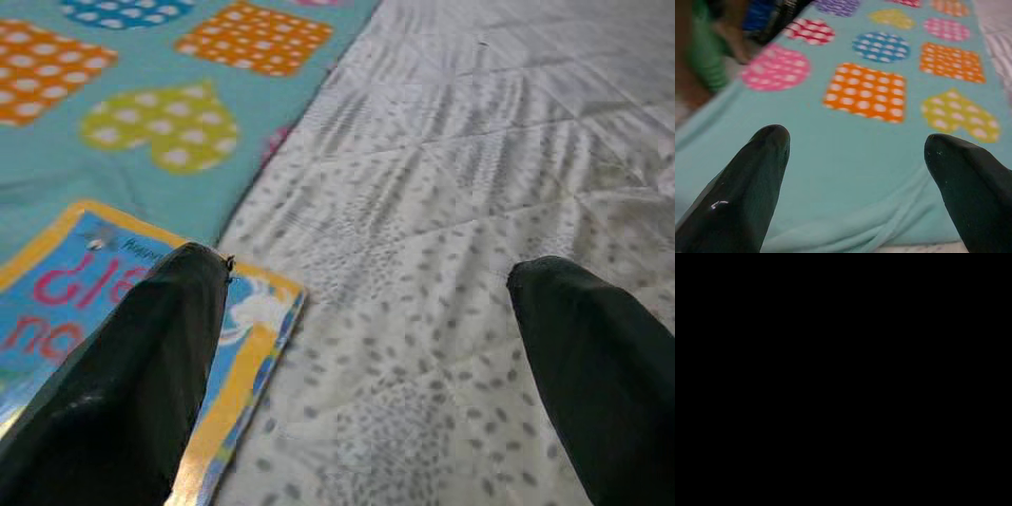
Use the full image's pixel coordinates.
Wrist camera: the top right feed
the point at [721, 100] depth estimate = 32.7 centimetres
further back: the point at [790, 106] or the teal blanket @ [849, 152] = The point at [790, 106]
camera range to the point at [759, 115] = 31.6 centimetres
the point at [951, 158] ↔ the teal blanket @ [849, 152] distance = 20.9 centimetres
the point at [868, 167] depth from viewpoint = 27.5 centimetres
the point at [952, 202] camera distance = 8.0 centimetres
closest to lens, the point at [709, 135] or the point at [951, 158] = The point at [951, 158]
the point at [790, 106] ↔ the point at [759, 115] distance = 4.8 centimetres
